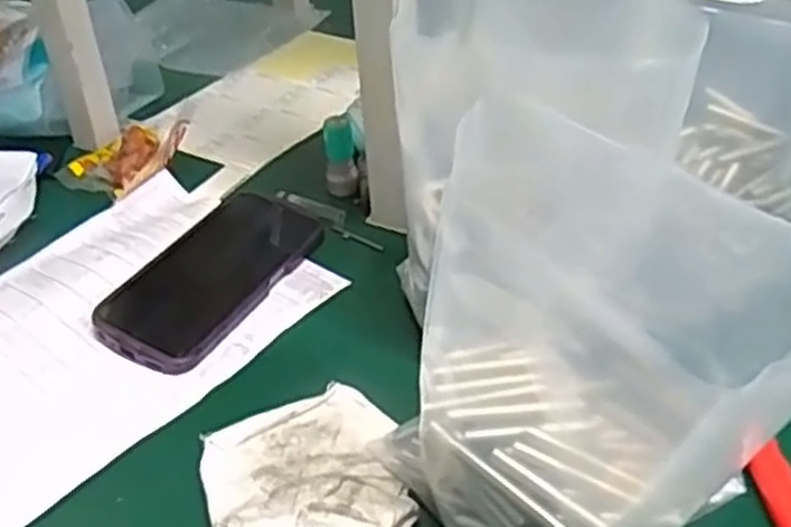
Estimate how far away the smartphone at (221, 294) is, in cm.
57.7
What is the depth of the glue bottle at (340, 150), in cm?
65.4
